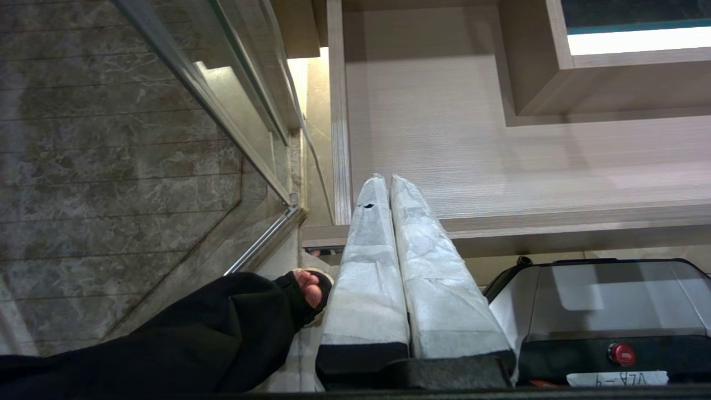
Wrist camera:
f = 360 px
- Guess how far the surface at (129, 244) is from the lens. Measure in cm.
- About 65.0 centimeters.
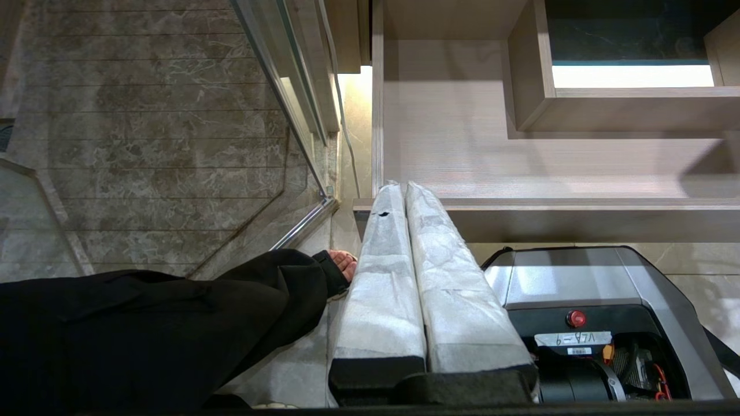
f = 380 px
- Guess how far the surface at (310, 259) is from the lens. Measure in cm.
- About 71.0 centimeters.
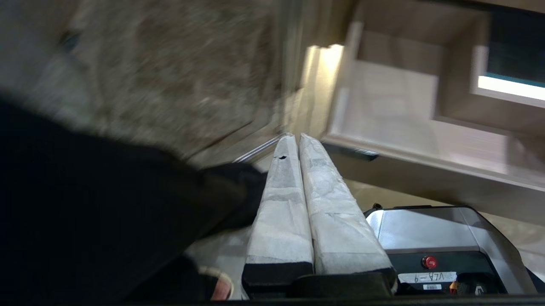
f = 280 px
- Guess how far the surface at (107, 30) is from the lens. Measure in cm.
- About 92.6 centimeters.
